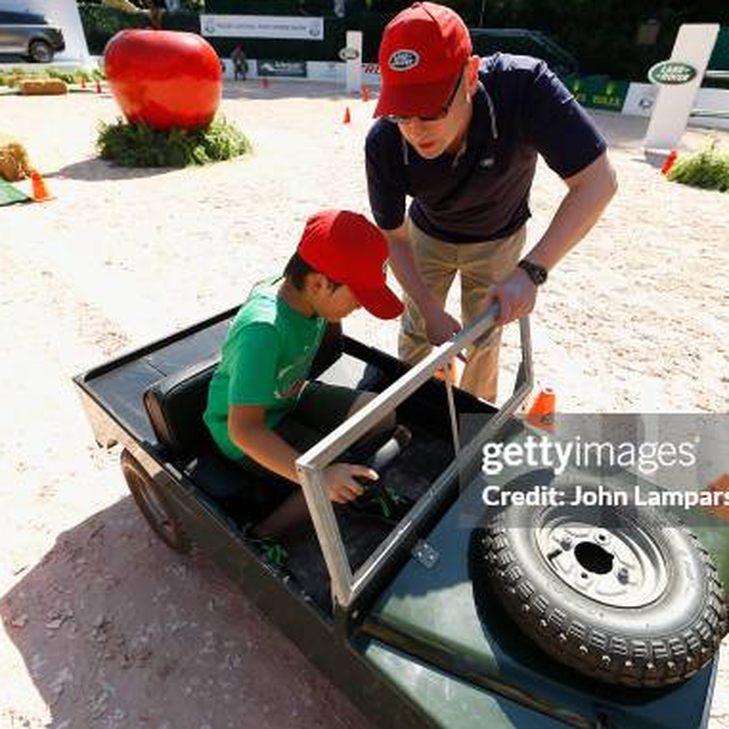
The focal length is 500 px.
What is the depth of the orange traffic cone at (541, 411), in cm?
329.1
